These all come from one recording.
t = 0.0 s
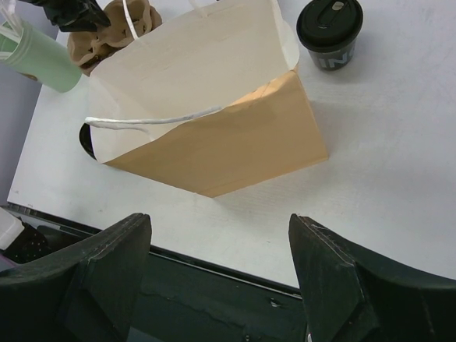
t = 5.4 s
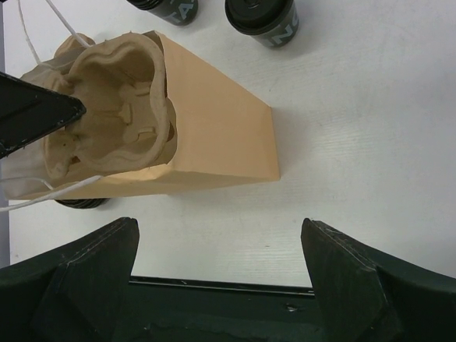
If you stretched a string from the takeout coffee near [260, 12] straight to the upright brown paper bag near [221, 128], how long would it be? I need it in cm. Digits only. 16.7
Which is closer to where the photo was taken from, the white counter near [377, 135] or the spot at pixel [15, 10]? white counter near [377, 135]
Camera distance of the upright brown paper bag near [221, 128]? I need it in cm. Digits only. 29.8
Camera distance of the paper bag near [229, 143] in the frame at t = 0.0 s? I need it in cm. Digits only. 32.5
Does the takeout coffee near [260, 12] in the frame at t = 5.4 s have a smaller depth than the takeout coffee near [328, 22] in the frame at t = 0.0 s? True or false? true
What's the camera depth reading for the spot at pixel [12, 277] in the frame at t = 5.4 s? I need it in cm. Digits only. 6.4
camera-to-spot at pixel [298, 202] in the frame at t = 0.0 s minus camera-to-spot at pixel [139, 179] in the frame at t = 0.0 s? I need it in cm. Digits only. -12.7
